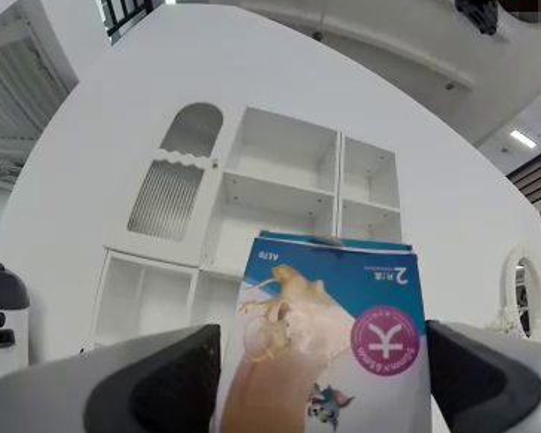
In terms of distance to the camera, between the surface at (454,92) and the surface at (390,145) the larger belongs to the surface at (454,92).
The estimated depth of the surface at (314,189) from the camera is 0.77 m.
Seen from the camera, the surface at (196,118) lies at a depth of 0.80 m.
The distance from the camera to the surface at (260,177) comes out to 0.76 m.
